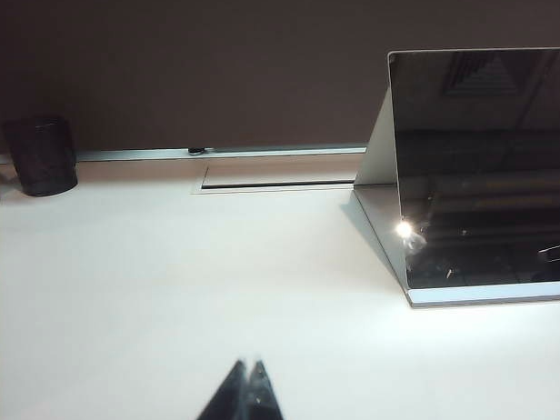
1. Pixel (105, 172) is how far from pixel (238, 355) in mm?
473 millimeters
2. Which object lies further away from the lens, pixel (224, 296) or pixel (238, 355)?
pixel (224, 296)
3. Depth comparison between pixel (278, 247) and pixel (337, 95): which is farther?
pixel (337, 95)
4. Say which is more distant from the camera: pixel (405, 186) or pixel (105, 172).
pixel (105, 172)
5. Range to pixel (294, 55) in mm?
643 millimeters
